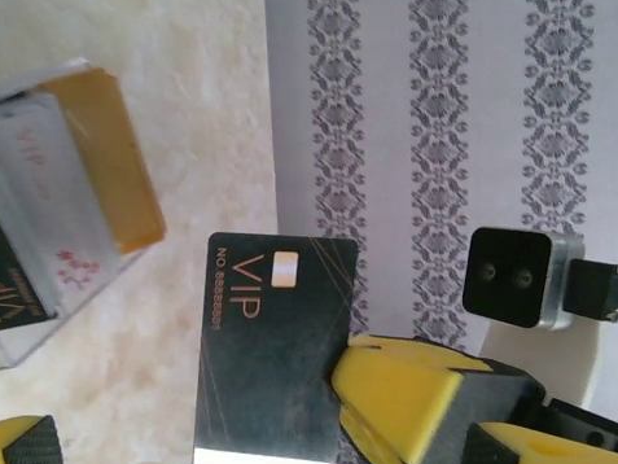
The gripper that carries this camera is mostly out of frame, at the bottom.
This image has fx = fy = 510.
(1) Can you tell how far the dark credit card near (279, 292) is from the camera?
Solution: I'd estimate 0.164 m.
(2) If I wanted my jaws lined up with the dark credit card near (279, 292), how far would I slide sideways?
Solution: Just about 0.006 m right.
